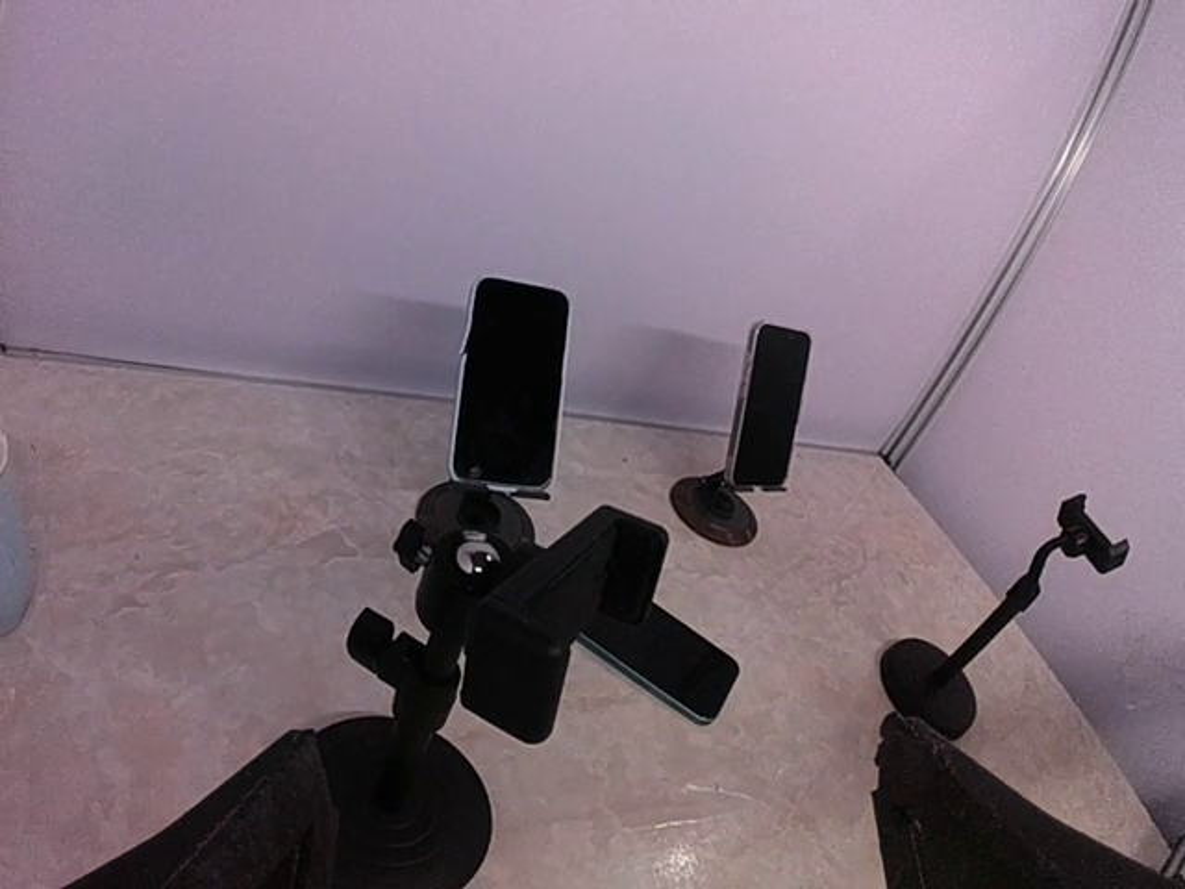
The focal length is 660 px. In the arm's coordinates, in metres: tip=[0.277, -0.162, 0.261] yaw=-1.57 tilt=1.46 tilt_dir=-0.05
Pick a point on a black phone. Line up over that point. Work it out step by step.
Black phone: at (660, 652)
Where the gripper would land: below the picture
Offset right in the picture ≈ 0.147 m
Offset up in the picture ≈ 0.248 m
Picture right, in the arm's axes = (cos(yaw), sin(yaw)) = (cos(-1.57), sin(-1.57)) = (0.001, -1.000)
Picture up, in the arm's axes = (-sin(yaw), cos(yaw)) = (1.000, 0.001)
Move = offset right * picture right + offset up * picture up = 0.147 * (0.001, -1.000) + 0.248 * (1.000, 0.001) = (0.248, -0.147) m
Goal = tip + move = (0.277, -0.162) + (0.248, -0.147) = (0.525, -0.309) m
Length of the move = sqrt(0.248^2 + (-0.147)^2) = 0.288 m
Lined up to begin with (within 0.02 m)? 0.288 >= 0.02, so no
